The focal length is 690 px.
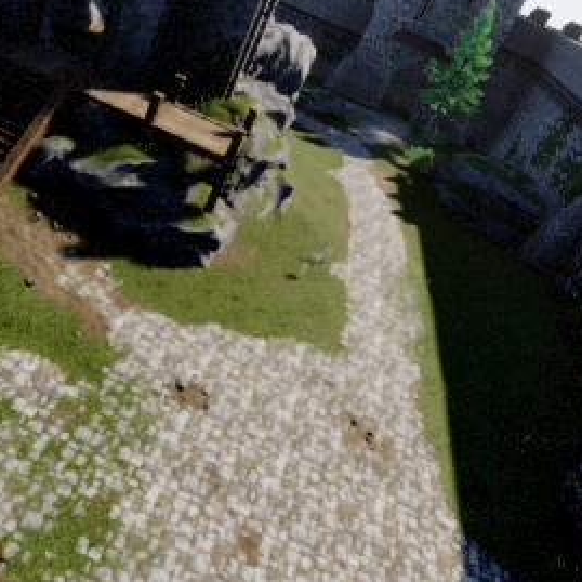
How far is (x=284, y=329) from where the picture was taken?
23.6 m

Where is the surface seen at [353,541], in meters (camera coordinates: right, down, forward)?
(1.39, 5.99, 17.09)

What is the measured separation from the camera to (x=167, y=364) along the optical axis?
1936 cm

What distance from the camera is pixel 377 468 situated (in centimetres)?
1976

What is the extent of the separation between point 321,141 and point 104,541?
113ft

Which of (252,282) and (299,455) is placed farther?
(252,282)

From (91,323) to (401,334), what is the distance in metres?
12.5

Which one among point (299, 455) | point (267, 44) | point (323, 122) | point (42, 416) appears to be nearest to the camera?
point (42, 416)

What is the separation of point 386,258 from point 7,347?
19602mm

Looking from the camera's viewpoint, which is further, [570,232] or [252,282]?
[570,232]

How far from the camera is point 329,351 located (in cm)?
2369

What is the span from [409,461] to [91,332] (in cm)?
984

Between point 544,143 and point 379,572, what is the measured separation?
1617 inches

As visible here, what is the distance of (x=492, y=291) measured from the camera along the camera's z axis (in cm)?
3500

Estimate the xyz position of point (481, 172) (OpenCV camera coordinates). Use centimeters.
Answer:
(1130, -732, 4426)

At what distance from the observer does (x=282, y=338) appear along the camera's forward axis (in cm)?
2307

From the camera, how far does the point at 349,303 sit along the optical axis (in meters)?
27.3

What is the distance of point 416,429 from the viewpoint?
72.8 feet

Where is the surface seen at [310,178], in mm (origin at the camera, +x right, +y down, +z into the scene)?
(835, -5931, 36678)

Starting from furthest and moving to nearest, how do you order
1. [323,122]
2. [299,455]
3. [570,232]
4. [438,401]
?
[323,122] > [570,232] > [438,401] > [299,455]

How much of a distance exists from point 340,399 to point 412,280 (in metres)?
11.5

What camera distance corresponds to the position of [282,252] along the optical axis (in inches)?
1119

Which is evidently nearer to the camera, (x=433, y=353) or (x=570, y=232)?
(x=433, y=353)
